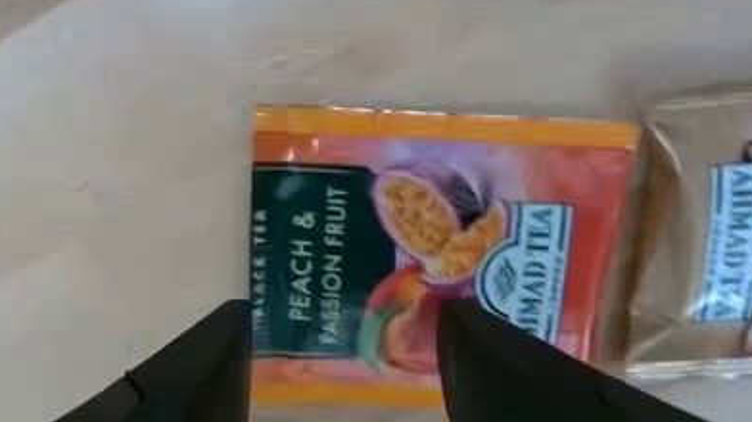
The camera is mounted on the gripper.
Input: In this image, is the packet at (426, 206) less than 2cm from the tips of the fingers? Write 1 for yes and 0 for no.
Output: 0
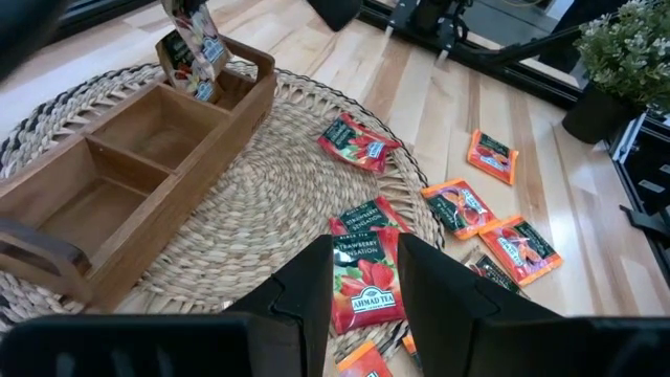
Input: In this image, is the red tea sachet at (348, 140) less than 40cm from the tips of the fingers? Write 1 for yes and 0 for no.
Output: 1
